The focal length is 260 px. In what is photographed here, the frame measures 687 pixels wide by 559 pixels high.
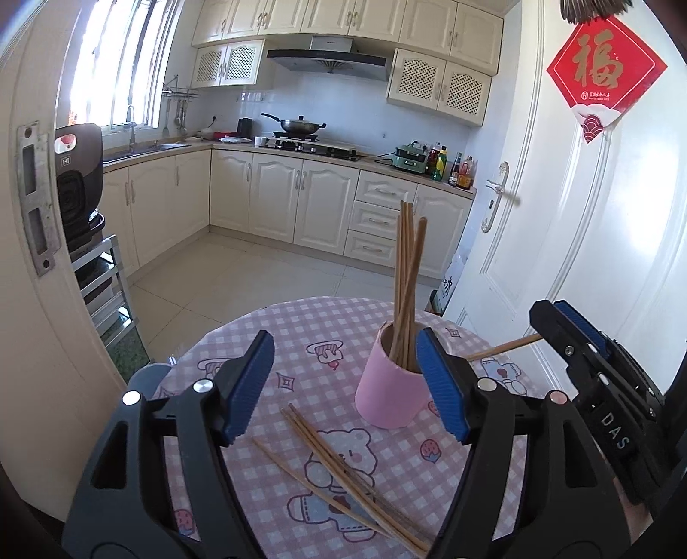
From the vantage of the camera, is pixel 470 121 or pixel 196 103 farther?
pixel 196 103

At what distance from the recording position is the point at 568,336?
10.7 centimetres

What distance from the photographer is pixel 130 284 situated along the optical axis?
4.130 ft

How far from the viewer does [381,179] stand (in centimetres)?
169.7

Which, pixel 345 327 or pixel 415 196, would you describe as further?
pixel 415 196

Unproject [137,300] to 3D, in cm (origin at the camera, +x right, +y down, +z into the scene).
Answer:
(-123.0, 20.9, 120.2)

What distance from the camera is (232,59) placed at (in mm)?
1608

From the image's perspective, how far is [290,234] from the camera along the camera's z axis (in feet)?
6.568

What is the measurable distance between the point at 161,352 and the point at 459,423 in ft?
4.393

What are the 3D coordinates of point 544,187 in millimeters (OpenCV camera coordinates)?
(511, -199, 519)

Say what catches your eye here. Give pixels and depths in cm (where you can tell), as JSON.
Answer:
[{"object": "pink cup", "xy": [388, 394], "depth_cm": 23.2}, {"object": "white door", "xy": [593, 215]}, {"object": "single chopstick", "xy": [504, 345]}, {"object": "table", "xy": [297, 333], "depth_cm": 37.4}, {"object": "brown cooker", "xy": [78, 180]}]

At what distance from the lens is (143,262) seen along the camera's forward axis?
1.354m

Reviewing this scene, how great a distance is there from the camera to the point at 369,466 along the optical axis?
0.215 meters

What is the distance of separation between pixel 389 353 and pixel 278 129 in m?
2.333

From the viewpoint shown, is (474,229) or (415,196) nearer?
(474,229)

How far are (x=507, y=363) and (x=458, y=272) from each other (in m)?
0.926

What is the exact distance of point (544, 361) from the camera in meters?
0.432

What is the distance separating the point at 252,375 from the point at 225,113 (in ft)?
9.086
